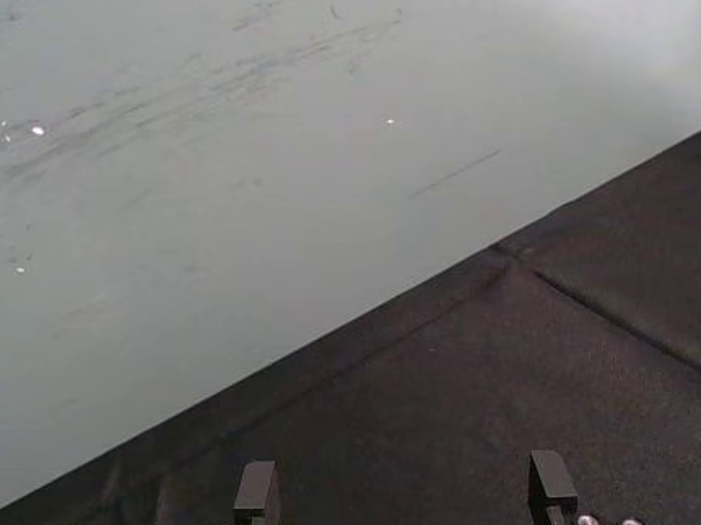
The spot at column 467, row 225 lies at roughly 70.2 cm from the camera.
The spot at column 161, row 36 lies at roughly 57.5 cm from the camera.
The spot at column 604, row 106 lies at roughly 69.7 cm from the camera.
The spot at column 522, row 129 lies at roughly 68.2 cm from the camera.
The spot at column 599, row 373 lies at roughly 37.9 cm from the camera.
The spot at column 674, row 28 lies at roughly 68.4 cm from the camera.
